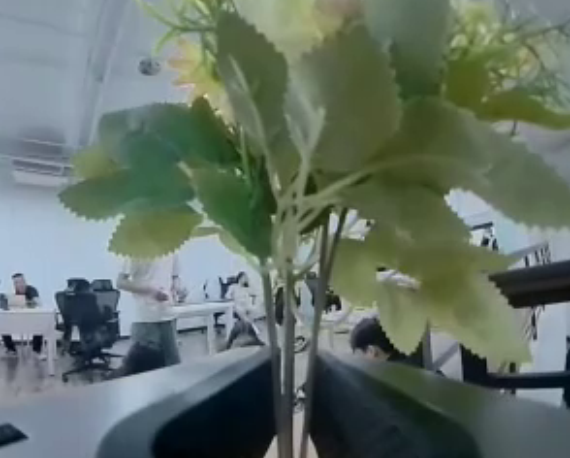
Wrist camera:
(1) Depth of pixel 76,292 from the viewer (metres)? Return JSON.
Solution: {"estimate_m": 2.72}
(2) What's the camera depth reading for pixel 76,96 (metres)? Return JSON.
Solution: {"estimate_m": 2.99}
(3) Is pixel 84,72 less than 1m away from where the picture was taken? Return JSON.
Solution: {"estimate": false}
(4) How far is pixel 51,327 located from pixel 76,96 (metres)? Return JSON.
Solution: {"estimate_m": 2.82}
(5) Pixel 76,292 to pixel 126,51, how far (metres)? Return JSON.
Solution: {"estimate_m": 2.55}
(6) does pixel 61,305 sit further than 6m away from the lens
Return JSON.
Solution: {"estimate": false}
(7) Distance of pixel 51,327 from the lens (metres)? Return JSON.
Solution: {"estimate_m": 3.03}
